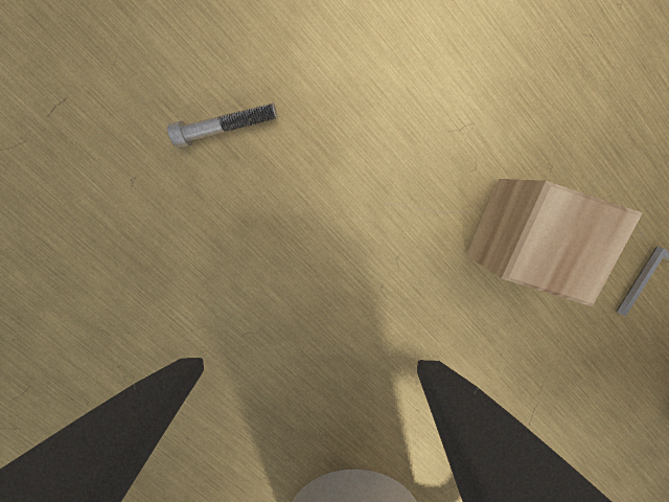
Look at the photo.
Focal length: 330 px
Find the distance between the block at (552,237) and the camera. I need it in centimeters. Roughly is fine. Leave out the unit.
10
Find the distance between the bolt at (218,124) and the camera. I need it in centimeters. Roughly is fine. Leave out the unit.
12
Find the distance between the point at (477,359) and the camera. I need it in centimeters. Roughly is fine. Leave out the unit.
15
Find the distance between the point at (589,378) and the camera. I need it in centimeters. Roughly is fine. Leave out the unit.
15
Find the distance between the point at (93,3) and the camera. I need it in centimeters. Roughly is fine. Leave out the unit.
12
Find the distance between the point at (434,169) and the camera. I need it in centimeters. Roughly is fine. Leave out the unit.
13
